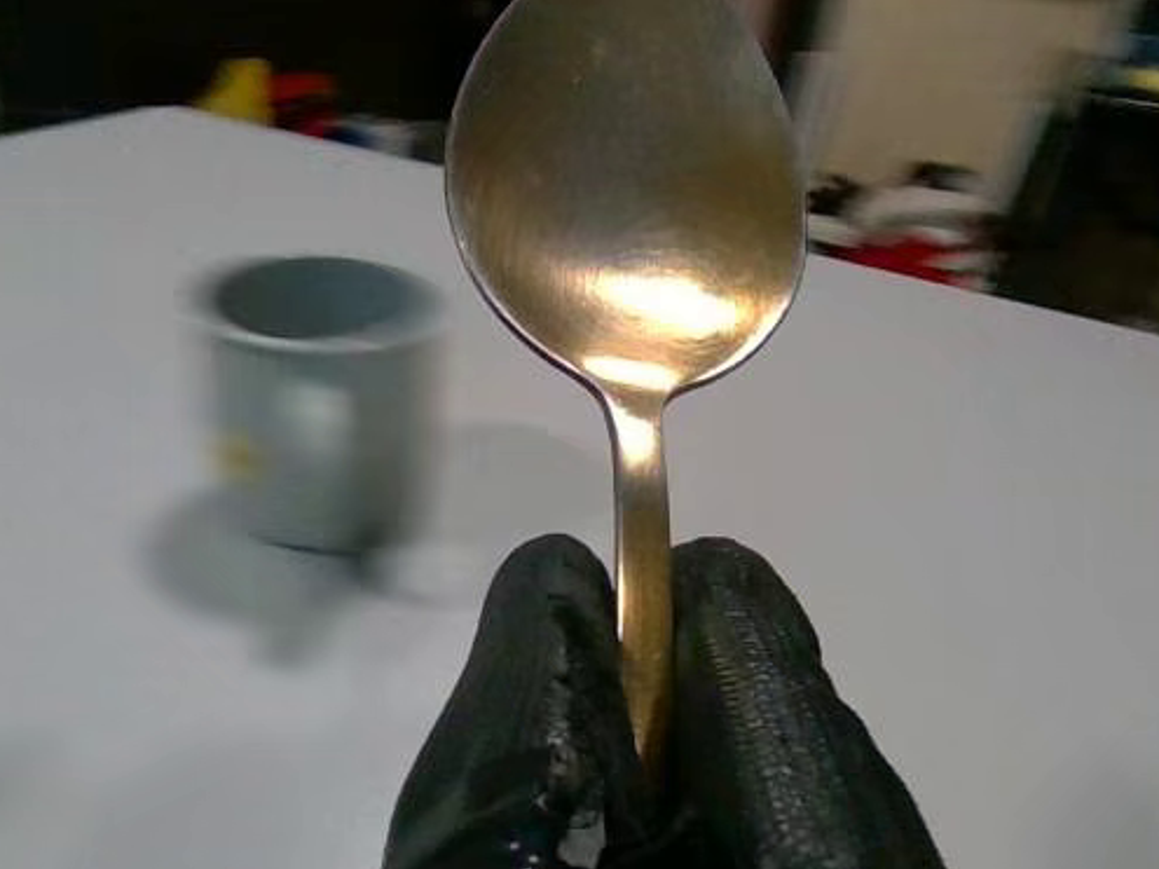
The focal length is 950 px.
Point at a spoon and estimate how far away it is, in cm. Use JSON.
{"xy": [623, 188], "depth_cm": 12.4}
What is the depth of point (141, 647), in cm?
29.2
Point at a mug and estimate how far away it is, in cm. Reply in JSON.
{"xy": [291, 462], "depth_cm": 29.0}
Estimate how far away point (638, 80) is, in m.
0.128
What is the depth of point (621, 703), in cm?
6.9
